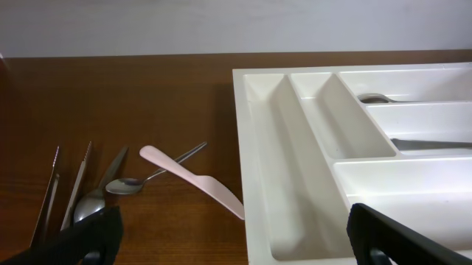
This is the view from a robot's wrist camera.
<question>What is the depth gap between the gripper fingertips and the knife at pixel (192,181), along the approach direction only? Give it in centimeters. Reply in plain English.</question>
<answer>The approach-axis offset between the TCP and the knife at pixel (192,181) is 16.7 cm.</answer>
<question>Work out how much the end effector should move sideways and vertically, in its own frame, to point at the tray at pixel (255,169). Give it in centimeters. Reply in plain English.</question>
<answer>The sideways and vertical offset from the gripper's axis to the tray at pixel (255,169) is 2.0 cm to the right and 6.9 cm down.</answer>
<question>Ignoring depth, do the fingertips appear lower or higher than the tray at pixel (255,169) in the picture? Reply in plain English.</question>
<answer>The fingertips are lower in the picture.</answer>
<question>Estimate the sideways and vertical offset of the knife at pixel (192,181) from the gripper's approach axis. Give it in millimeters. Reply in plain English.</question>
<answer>Aligning the claw with the knife at pixel (192,181) in the gripper's frame takes 55 mm to the left and 111 mm down.</answer>
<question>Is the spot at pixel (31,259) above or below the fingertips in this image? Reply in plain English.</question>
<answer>In the image, the spot at pixel (31,259) is below the fingertips.</answer>
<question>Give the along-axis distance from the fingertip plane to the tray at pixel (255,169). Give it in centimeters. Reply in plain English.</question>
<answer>Along the tool axis, the tray at pixel (255,169) sits beyond the tool tip by 13.2 cm.</answer>
